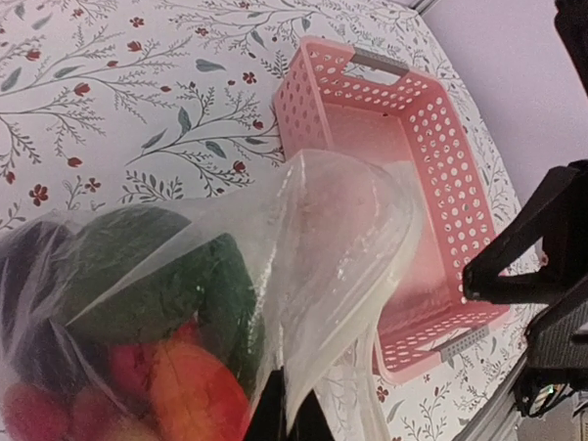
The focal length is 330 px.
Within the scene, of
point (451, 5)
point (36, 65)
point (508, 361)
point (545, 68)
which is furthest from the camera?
point (451, 5)

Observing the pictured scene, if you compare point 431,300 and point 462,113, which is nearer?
point 431,300

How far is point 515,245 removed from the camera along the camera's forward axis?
0.378 feet

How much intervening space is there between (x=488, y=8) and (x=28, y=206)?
2.729 feet

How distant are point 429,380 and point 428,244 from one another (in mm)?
159

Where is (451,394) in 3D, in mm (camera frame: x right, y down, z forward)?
(188, 208, 332)

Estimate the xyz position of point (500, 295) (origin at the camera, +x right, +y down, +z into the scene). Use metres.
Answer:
(0.087, 0.032, 0.120)

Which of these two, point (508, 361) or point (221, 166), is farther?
point (508, 361)

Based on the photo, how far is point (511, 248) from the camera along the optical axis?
0.378 ft

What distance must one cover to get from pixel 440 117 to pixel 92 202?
0.381 metres

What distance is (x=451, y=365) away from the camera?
0.345 m

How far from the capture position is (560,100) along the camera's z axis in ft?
1.553

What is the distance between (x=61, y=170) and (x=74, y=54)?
0.127 meters

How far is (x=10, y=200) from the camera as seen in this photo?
19.2cm

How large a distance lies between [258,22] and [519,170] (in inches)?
22.79

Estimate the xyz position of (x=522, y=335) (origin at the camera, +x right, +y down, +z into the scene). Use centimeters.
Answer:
(37.6, 19.1, 43.9)

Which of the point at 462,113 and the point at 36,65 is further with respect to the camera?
the point at 462,113

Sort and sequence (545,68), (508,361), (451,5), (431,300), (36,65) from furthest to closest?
(451,5)
(545,68)
(508,361)
(431,300)
(36,65)

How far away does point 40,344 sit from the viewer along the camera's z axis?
16.9 centimetres

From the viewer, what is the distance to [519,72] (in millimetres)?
529

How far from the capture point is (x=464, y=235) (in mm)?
357

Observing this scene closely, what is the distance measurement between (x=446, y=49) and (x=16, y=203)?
0.824 meters

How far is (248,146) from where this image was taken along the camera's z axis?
12.02 inches
